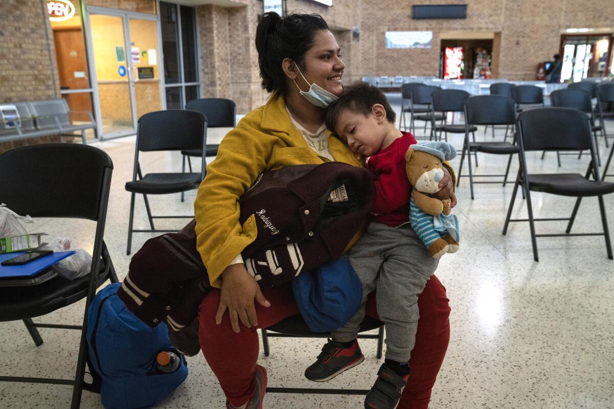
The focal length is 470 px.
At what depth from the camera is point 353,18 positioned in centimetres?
1831

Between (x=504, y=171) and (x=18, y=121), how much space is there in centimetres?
584

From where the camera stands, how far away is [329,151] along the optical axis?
147 centimetres

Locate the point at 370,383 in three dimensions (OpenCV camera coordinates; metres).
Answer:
(0.24, 0.68, 1.80)

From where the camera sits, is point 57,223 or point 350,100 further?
point 57,223

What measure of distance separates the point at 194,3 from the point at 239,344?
10.3 meters

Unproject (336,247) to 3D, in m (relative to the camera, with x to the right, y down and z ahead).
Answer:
(0.08, 0.11, 1.26)

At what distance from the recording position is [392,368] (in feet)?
4.17

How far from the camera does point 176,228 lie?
11.9 ft

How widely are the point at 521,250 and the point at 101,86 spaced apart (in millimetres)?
8344

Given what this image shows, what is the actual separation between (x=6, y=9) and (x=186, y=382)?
6274mm

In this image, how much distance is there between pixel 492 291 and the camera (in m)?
2.54

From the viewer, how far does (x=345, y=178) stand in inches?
50.2

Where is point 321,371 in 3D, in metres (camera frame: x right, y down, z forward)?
(0.04, 0.45, 1.29)

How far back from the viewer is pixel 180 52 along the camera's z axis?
10.2 m

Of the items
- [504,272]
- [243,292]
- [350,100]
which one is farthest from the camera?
[504,272]

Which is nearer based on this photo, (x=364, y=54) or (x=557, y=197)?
(x=557, y=197)

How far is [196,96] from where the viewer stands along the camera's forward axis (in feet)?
36.0

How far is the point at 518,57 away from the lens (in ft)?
60.4

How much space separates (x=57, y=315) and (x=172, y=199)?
2.21 meters

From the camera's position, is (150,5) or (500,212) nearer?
(500,212)

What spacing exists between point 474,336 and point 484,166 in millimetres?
4078

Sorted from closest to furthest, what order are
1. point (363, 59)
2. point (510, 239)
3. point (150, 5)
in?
point (510, 239) < point (150, 5) < point (363, 59)
